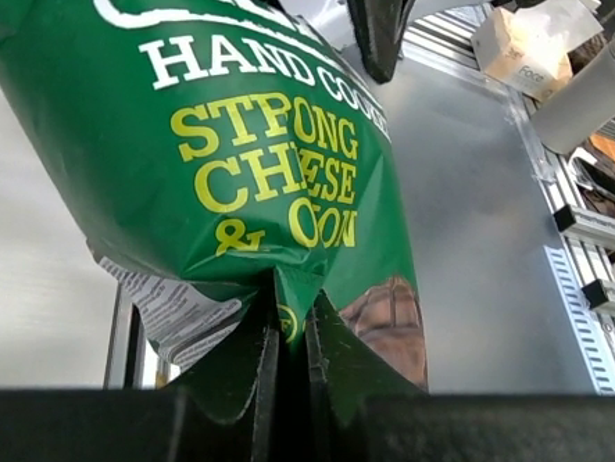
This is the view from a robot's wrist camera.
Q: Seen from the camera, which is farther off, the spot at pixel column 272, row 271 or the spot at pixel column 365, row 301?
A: the spot at pixel column 365, row 301
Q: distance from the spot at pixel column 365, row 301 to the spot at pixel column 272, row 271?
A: 5.2cm
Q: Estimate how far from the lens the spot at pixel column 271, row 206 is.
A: 11.7cm
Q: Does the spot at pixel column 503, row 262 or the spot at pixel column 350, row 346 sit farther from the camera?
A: the spot at pixel column 503, row 262
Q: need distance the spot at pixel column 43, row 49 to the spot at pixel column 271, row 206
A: 5.6cm
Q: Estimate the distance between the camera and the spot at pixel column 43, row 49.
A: 10.8cm
